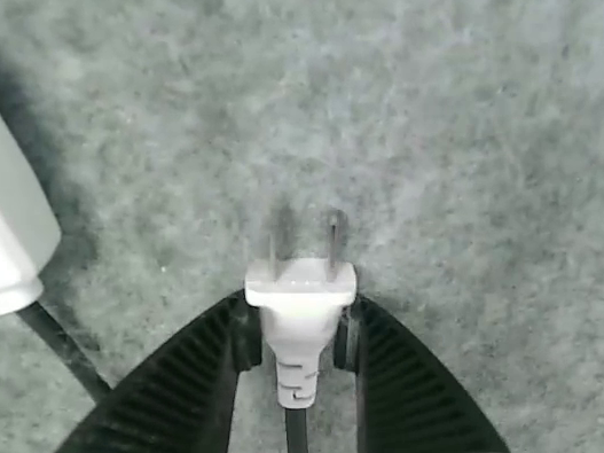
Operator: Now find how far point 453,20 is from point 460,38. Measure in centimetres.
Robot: 0.4 centimetres
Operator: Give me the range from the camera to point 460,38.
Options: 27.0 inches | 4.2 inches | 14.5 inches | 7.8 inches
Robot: 4.2 inches
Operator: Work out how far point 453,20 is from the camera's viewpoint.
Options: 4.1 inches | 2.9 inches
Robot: 4.1 inches
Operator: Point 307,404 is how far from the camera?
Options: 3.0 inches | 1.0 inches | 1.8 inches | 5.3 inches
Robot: 5.3 inches
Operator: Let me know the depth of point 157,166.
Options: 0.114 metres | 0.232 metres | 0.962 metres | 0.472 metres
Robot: 0.114 metres
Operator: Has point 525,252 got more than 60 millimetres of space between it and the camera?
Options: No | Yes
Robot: Yes
